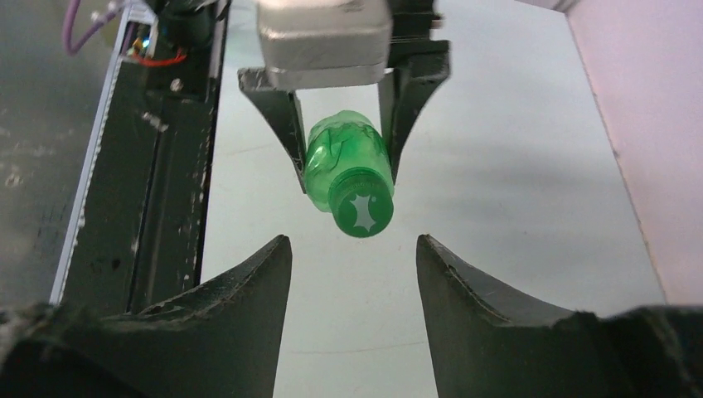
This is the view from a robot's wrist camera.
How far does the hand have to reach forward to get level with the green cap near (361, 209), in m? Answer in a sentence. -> The remaining forward travel before the fingers are even with the green cap near (361, 209) is 0.02m.
